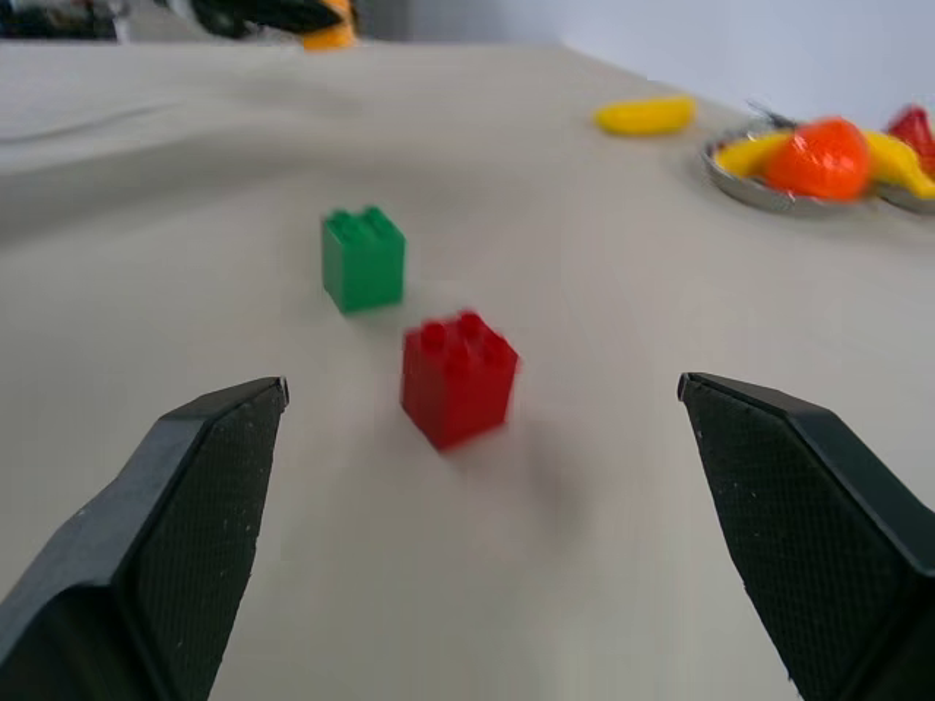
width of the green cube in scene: 41 millimeters
